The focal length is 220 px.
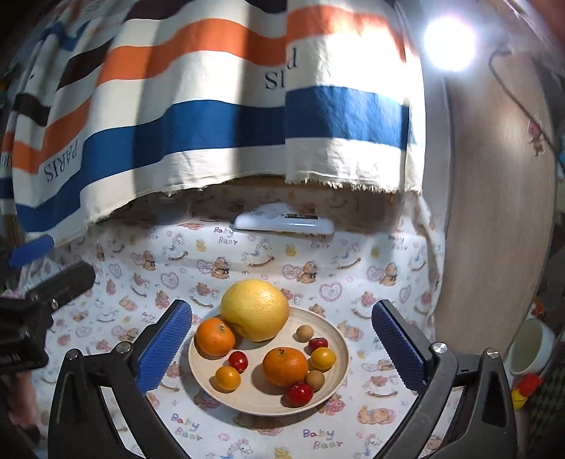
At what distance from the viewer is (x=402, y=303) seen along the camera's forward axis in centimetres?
30.7

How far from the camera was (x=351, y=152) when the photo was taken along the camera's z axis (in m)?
0.216

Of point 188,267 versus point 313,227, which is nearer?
point 313,227

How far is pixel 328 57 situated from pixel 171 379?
41.9cm

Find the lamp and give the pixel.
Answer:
(448,44)

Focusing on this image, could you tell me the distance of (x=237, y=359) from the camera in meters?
0.218

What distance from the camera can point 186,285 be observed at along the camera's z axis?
32.5cm

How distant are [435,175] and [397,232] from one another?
0.130 m

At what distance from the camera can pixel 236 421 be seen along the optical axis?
15.5cm

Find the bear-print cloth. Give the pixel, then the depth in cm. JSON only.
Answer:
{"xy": [159, 282], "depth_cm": 32.4}

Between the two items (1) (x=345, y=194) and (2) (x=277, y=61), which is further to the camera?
(1) (x=345, y=194)

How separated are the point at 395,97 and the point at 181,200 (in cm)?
34.6

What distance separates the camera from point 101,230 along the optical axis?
304mm

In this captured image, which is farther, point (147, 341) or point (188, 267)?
point (188, 267)

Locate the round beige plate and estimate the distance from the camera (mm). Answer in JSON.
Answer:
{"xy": [339, 357], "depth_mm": 234}

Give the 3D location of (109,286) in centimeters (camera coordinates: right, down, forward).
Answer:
(-34.7, 9.7, 32.6)

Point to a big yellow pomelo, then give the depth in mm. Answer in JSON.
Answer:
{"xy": [255, 310], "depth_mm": 240}

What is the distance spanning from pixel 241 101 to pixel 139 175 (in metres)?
0.181

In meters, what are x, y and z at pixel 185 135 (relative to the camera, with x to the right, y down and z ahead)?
(-0.114, -0.122, 0.218)

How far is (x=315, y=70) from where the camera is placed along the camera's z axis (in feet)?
0.630

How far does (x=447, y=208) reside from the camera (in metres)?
0.291
